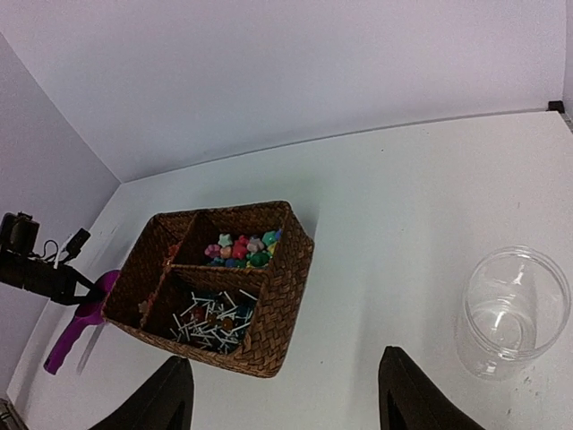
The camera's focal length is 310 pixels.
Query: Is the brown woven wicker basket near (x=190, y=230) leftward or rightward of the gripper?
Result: Left
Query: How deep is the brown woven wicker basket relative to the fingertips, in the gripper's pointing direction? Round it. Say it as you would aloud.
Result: Thirty centimetres
